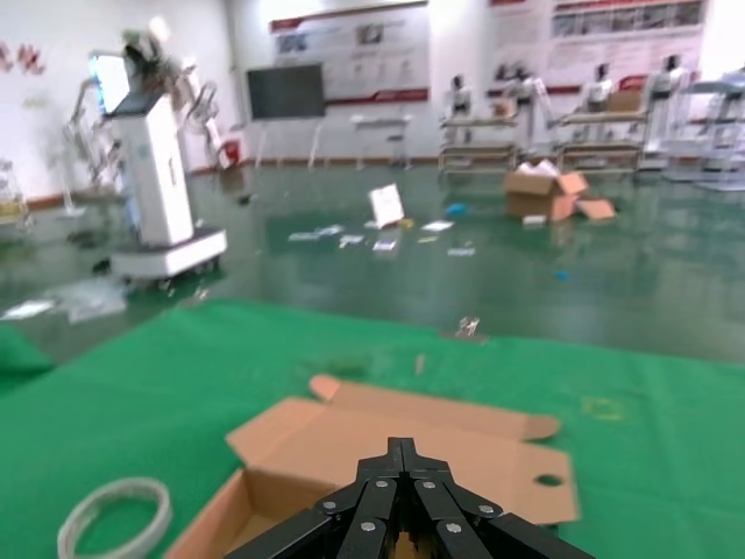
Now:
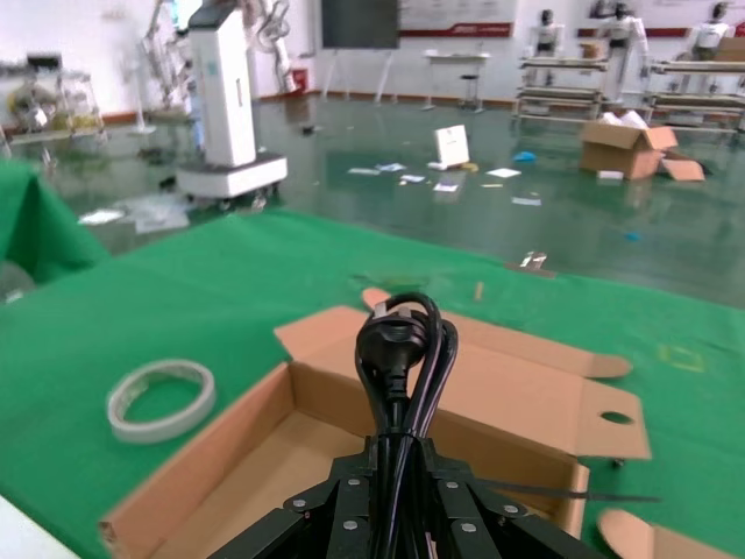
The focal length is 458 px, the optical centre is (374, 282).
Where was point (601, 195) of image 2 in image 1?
[528, 238]
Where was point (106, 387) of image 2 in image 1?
[57, 521]
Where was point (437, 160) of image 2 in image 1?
[373, 219]
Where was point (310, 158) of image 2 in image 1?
[249, 228]
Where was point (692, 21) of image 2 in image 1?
[582, 80]
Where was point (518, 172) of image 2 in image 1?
[451, 224]
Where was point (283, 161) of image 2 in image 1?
[222, 234]
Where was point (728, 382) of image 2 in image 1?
[642, 427]
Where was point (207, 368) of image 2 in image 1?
[161, 484]
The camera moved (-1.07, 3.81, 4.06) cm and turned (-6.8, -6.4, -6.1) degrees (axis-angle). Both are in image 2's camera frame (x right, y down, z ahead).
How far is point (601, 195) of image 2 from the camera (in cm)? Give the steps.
Same point in image 1: (528, 238)
Lens distortion: small
Corrected for the turn = (528, 238) rotated by (6.8, 6.4, 6.1) degrees = (598, 200)
Disparity in y = 200 - 195 = 5 px, too small to triangulate
Depth ≈ 359.8 cm
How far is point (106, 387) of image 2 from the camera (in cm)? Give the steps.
Same point in image 1: (57, 521)
Lens distortion: small
Corrected for the turn = (57, 521) rotated by (6.8, 6.4, 6.1) degrees = (122, 415)
Disparity in y = 415 - 387 = 28 px
Pixels from centre = 415 - 282 = 133 px
Depth = (focal length · move down - pixels from centre · move ahead) / disparity = (458 · 3.81 - 133 · 4.06) / 28 = (1744.98 - 539.98) / 28 = 1205 / 28 = 43.0 cm
